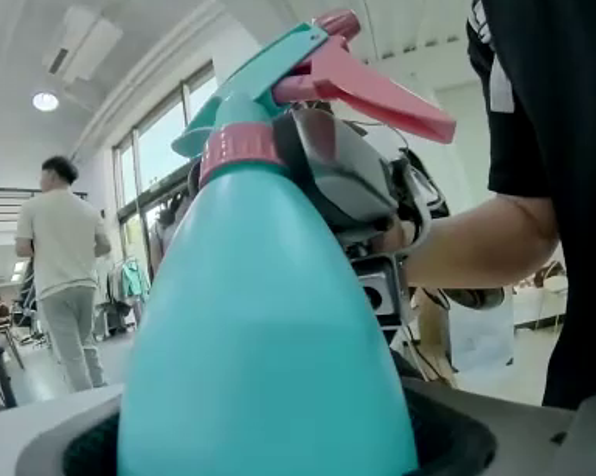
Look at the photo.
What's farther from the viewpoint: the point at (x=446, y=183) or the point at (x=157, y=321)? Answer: The point at (x=446, y=183)
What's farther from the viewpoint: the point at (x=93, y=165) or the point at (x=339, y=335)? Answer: The point at (x=93, y=165)
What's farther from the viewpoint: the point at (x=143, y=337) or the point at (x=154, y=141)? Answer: The point at (x=154, y=141)
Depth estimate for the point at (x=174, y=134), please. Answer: 3.71 m
